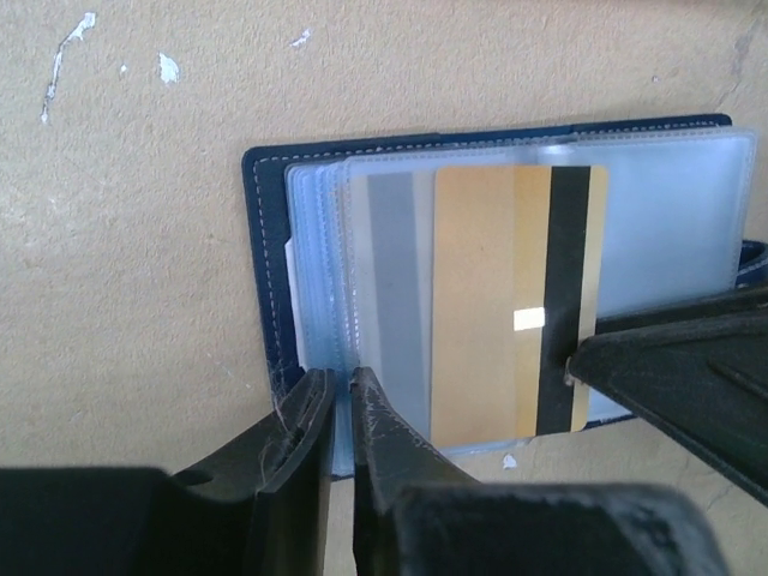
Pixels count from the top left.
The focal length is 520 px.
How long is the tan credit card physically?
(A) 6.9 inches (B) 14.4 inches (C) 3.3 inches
(C) 3.3 inches
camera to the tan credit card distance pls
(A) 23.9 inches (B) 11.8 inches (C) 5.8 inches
(C) 5.8 inches
